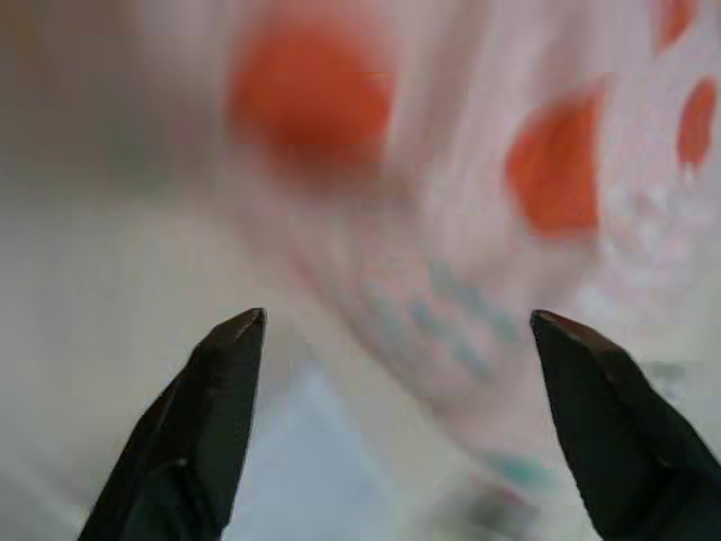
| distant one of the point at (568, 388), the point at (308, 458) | the point at (308, 458) |
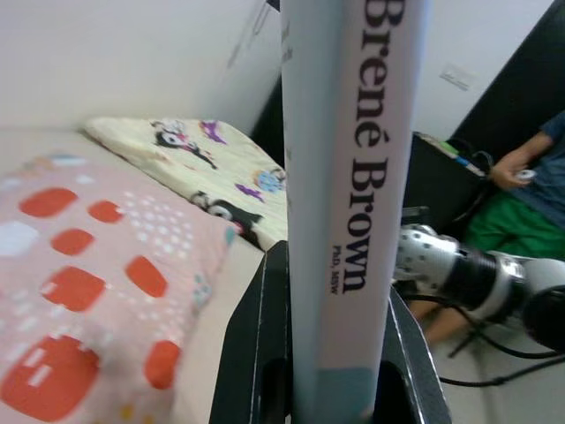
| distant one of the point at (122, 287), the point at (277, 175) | the point at (277, 175) |
